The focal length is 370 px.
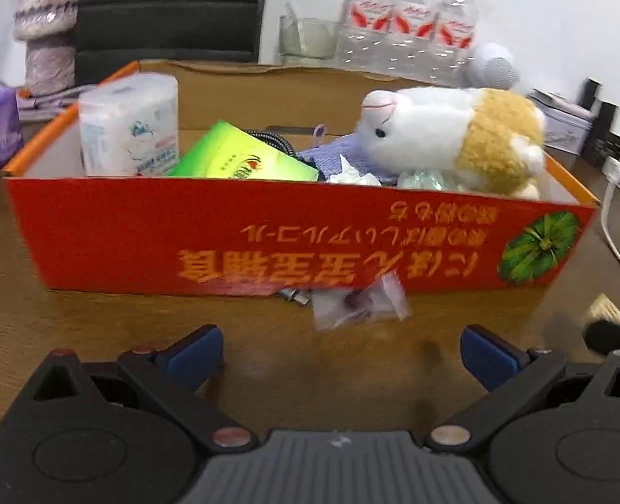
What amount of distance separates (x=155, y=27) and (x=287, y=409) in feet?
1.476

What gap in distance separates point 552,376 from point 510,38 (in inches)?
23.75

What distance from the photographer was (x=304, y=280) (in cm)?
18.4

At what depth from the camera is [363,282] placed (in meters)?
0.191

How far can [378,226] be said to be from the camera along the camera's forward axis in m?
0.166

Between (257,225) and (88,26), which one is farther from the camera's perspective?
(88,26)

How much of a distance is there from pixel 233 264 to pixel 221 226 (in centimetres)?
2.3

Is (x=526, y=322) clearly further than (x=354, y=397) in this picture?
Yes

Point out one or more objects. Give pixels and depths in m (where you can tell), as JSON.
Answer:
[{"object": "crinkled clear packet", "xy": [359, 301]}, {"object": "red box", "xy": [294, 240], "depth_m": 0.166}]

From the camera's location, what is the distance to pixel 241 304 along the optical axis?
0.612 feet

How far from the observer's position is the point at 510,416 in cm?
6.3

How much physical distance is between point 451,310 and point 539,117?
0.125 metres

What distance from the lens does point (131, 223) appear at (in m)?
0.149

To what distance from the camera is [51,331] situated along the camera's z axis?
0.502 ft

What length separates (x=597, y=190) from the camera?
398 mm

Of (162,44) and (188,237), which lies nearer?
(188,237)

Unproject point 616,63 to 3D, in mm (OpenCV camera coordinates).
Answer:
(567, -352, 455)

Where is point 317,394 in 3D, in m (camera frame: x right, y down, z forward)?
(0.002, 0.061, 0.153)
